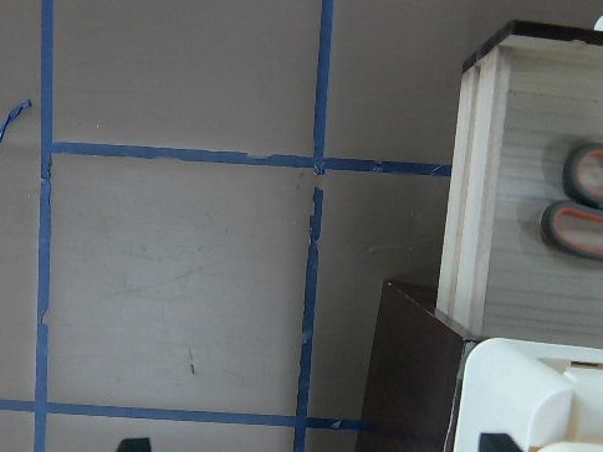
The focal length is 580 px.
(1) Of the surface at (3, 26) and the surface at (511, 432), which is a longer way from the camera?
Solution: The surface at (3, 26)
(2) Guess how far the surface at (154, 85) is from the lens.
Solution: 49.8 cm
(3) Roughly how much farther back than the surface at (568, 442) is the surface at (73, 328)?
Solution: 25.6 cm
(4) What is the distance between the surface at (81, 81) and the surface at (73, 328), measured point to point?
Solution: 22.0 cm
